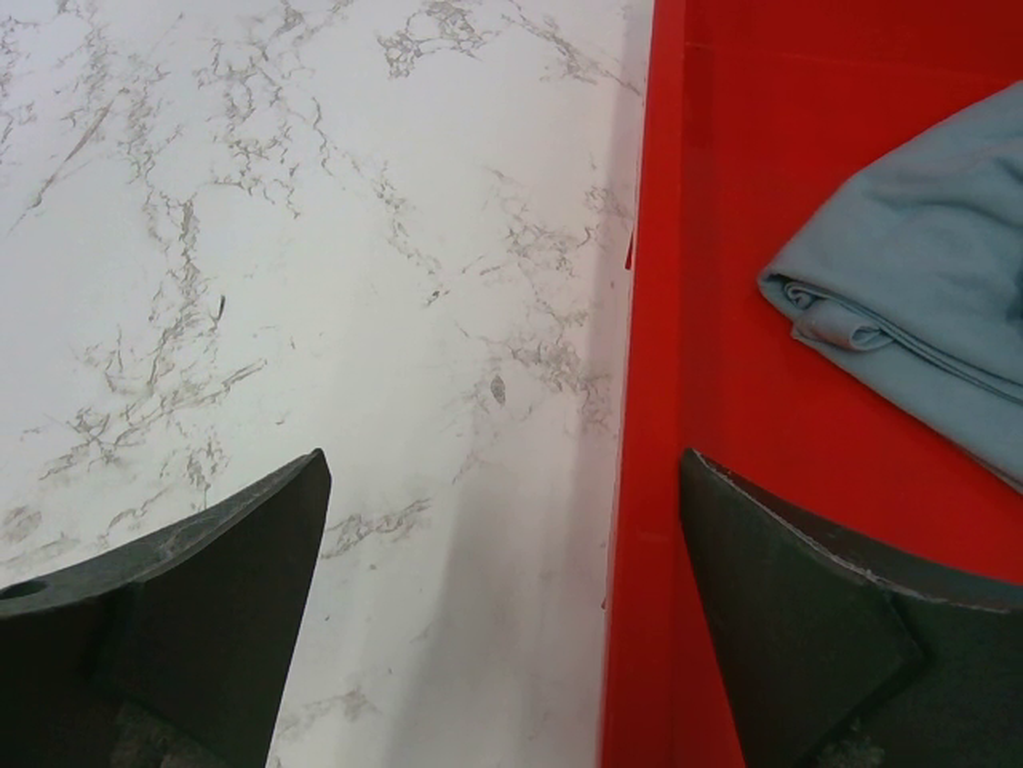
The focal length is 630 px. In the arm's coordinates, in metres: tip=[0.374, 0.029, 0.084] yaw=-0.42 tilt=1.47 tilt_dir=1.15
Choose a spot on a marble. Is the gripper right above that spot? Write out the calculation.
Marble: at (331, 224)
Spot straight below the gripper: (495, 573)
Gap right in the image ≈ -0.078 m
Gap up in the image ≈ 0.165 m
Image right, in the arm's axes = (cos(yaw), sin(yaw)) = (cos(-0.42), sin(-0.42)) = (0.913, -0.408)
Image up, in the arm's axes = (-sin(yaw), cos(yaw)) = (0.408, 0.913)
Move = gap right × image right + gap up × image up = -0.078 × (0.913, -0.408) + 0.165 × (0.408, 0.913) = (-0.004, 0.182) m
Goal = tip + move = (0.374, 0.029) + (-0.004, 0.182) = (0.370, 0.211) m
Length of the move = √((-0.004)² + 0.182²) = 0.182 m
Lined up (within 0.02 m)? 0.182 ≥ 0.02, so no
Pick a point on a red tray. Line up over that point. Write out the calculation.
Red tray: at (776, 96)
Spot straight below the gripper: (495, 573)
Gap right in the image ≈ 0.159 m
Gap up in the image ≈ 0.267 m
Image right, in the arm's axes = (cos(yaw), sin(yaw)) = (cos(-0.42), sin(-0.42)) = (0.913, -0.408)
Image up, in the arm's axes = (-sin(yaw), cos(yaw)) = (0.408, 0.913)
Move = gap right × image right + gap up × image up = 0.159 × (0.913, -0.408) + 0.267 × (0.408, 0.913) = (0.254, 0.179) m
Goal = tip + move = (0.374, 0.029) + (0.254, 0.179) = (0.628, 0.208) m
Length of the move = √(0.254² + 0.179²) = 0.311 m
Lined up already (within 0.02 m)? 0.311 ≥ 0.02, so no
